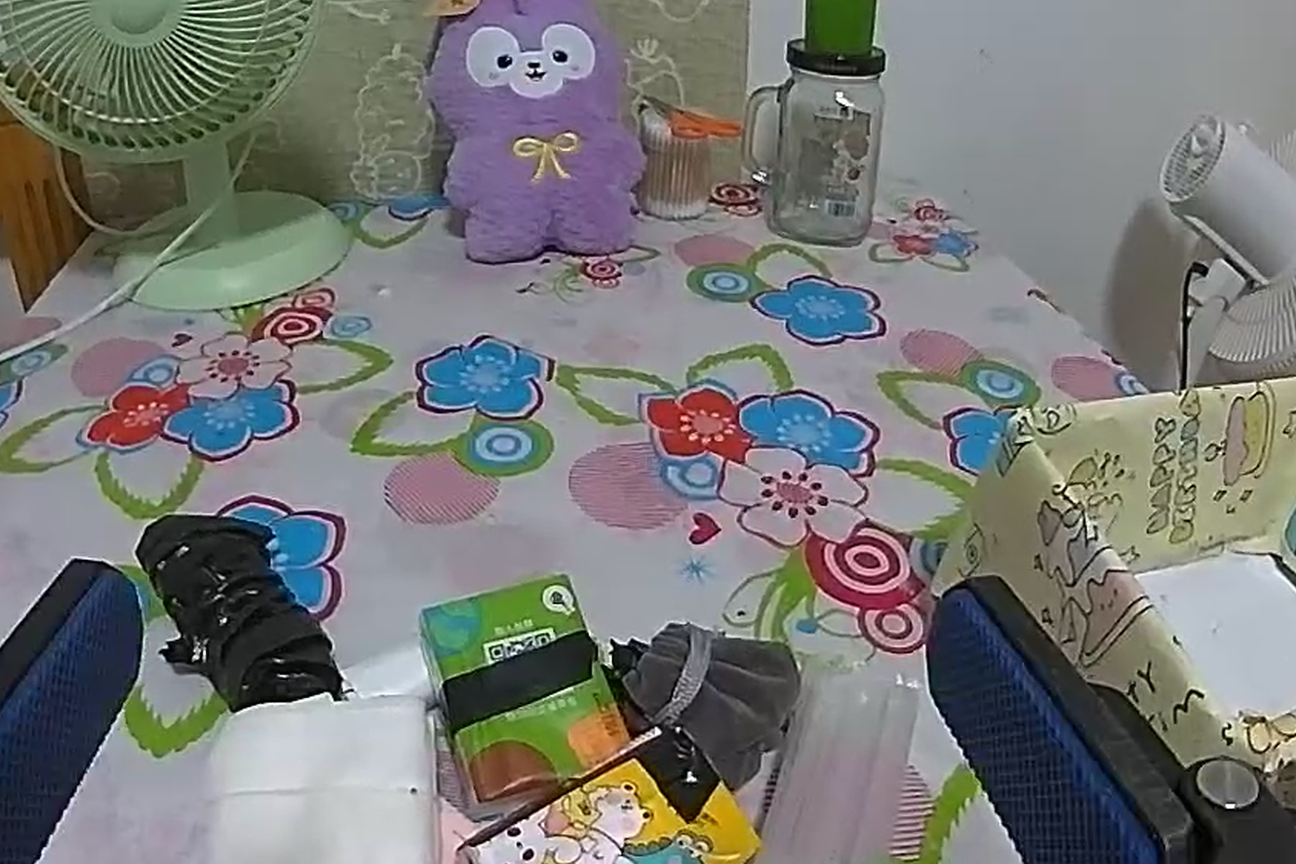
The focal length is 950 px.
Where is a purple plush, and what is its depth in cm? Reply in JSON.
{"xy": [523, 80], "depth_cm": 65.0}
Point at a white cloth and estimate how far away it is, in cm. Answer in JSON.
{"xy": [328, 843], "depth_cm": 23.5}
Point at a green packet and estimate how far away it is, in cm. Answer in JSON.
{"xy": [532, 712], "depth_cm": 28.3}
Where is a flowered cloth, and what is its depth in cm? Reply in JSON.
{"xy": [729, 428], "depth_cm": 47.4}
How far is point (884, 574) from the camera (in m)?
0.369
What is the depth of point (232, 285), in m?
0.612
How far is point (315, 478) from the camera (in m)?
0.443
